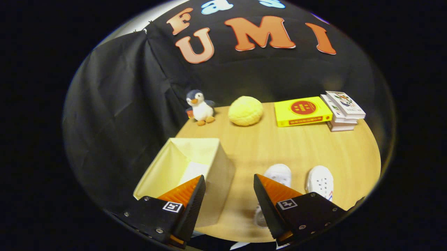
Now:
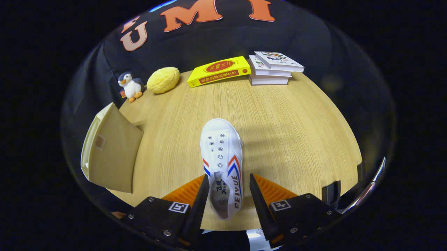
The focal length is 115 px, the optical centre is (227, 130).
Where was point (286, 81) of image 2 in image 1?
[353, 127]
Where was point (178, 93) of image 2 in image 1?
[265, 131]
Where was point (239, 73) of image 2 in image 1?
[323, 119]
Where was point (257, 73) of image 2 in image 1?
[336, 120]
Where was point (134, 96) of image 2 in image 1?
[205, 119]
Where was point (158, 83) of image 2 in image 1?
[246, 115]
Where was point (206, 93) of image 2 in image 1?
[297, 136]
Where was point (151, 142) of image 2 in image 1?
[246, 181]
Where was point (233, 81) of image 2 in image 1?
[315, 125]
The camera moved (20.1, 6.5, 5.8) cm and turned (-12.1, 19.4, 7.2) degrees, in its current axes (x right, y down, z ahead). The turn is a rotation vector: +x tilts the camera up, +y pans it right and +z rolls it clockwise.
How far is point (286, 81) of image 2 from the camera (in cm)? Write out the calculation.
Same point in image 1: (353, 127)
Lens distortion: too large to triangulate
Depth by eye ≈ 35.6 cm
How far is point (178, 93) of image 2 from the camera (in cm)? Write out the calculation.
Same point in image 1: (265, 131)
Lens distortion: too large to triangulate
Depth by eye ≈ 42.2 cm
